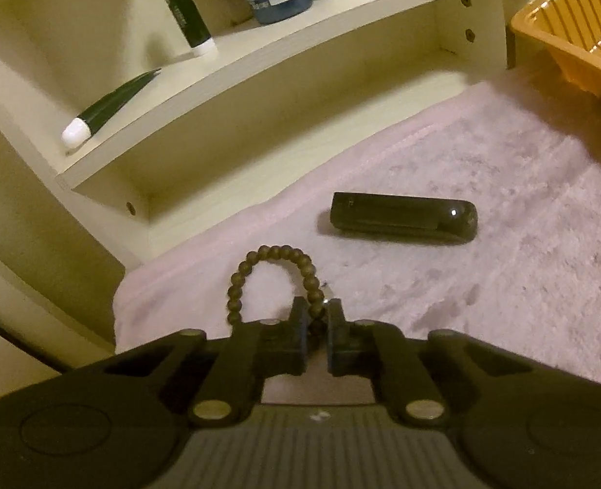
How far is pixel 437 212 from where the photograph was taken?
0.166m

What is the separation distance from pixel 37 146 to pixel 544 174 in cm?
28.8

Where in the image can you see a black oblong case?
[404,224]

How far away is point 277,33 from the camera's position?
178mm

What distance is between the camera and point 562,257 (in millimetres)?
138

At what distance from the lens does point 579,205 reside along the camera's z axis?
0.487ft

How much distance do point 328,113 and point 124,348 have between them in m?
0.235

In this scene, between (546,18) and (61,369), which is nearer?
(546,18)

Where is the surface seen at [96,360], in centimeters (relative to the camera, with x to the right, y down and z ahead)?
(-24.0, 13.9, 36.3)

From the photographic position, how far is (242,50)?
0.180 meters

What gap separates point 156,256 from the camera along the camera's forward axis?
253mm

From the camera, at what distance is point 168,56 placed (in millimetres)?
229

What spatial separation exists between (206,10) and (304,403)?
25.1 centimetres

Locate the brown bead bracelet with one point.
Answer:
[270, 274]

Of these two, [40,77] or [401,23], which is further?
[401,23]

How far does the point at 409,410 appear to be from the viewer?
60mm

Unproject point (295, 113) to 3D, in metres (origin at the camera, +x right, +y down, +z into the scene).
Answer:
(-0.005, -0.113, 0.297)

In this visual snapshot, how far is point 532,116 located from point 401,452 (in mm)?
236

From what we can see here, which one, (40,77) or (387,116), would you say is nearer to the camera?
(40,77)

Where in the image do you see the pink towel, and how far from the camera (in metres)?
[523, 259], 0.147 metres
